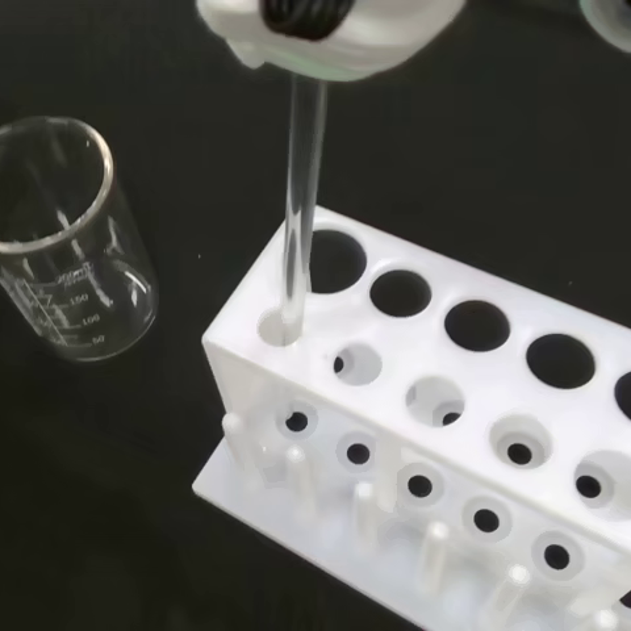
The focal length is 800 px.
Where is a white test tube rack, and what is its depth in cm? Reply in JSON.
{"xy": [441, 433], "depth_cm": 25.9}
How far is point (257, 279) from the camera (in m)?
0.297
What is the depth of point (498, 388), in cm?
26.4
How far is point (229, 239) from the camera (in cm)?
41.9
